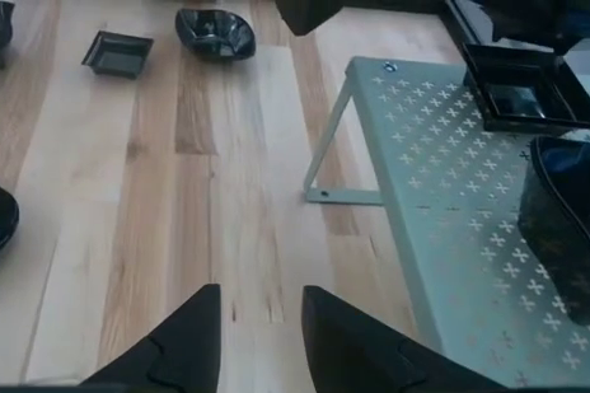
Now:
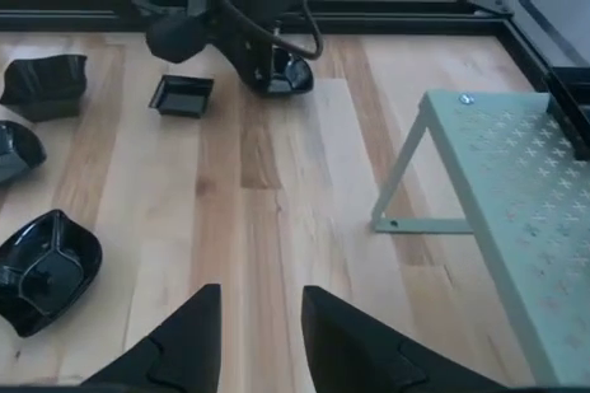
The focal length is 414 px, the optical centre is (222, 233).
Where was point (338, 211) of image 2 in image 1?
[271, 180]
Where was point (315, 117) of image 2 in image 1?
[256, 84]
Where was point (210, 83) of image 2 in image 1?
[149, 43]
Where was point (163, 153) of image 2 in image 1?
[94, 113]
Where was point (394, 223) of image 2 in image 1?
[325, 193]
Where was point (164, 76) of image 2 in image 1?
[100, 33]
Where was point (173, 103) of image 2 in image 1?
[109, 62]
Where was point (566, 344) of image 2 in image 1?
[452, 304]
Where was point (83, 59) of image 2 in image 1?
[10, 7]
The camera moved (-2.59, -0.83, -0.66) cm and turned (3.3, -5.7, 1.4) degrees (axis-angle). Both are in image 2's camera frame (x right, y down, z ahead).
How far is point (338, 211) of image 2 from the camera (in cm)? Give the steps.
Same point in image 1: (271, 180)
Lens distortion: small
Corrected for the turn = (271, 180) rotated by (-3.3, 5.7, -1.4) degrees = (312, 202)
Disparity in x = 312 − 338 = -26 px
Pixels from centre = 312 − 222 = 90 px
Depth = (focal length × move right − pixels from centre × move ahead) / disparity = (414 × (-2.59) − 90 × (-0.66)) / (-26) = (-1072.26 − (-59.4)) / (-26) = -1012.86 / (-26) = 39.0 cm
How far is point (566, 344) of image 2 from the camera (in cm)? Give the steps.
Same point in image 1: (452, 304)
Lens distortion: small
Corrected for the turn = (452, 304) rotated by (-3.3, 5.7, -1.4) degrees = (515, 328)
Disparity in x = 515 − 566 = -51 px
Pixels from centre = 515 − 222 = 293 px
Depth = (focal length × move right − pixels from centre × move ahead) / disparity = (414 × (-2.59) − 293 × (-0.66)) / (-51) = (-1072.26 − (-193.38)) / (-51) = -878.88 / (-51) = 17.2 cm
